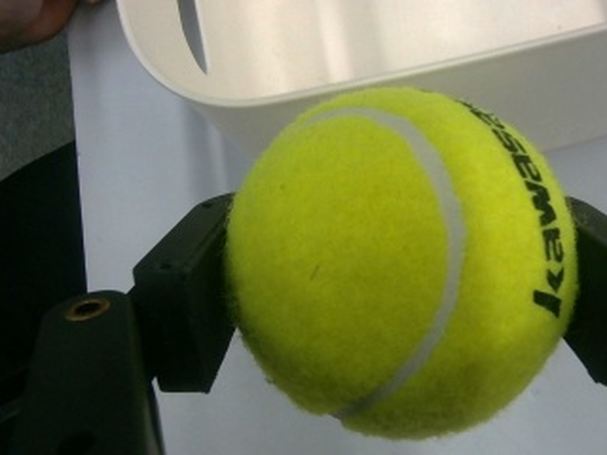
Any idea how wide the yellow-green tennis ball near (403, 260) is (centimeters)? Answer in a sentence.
The yellow-green tennis ball near (403, 260) measures 6.8 cm across.

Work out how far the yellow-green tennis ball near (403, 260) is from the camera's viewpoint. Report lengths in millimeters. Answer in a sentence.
The range from the camera to the yellow-green tennis ball near (403, 260) is 66 mm.

